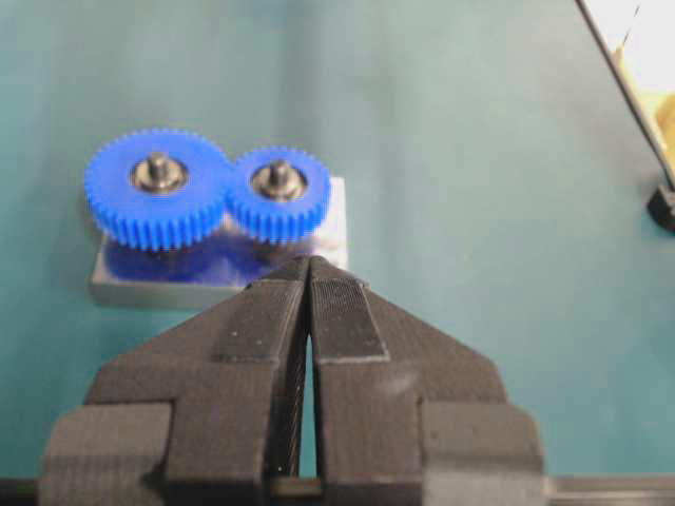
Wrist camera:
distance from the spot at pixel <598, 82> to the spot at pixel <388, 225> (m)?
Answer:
roughly 0.296m
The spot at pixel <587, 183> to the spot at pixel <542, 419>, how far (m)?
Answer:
The distance is about 0.223m.
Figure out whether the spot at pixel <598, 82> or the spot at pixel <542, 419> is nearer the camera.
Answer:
The spot at pixel <542, 419> is the nearer one.
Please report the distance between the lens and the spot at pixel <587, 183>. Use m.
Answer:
Approximately 0.533m.
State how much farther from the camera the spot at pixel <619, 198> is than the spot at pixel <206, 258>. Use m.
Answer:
By about 0.107m.
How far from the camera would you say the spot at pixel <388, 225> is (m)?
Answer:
It's roughly 0.482m from the lens.
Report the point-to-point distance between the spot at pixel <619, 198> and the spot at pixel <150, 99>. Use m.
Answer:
They're about 0.384m apart.
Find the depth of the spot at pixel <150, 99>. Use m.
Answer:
It's 0.548m away.
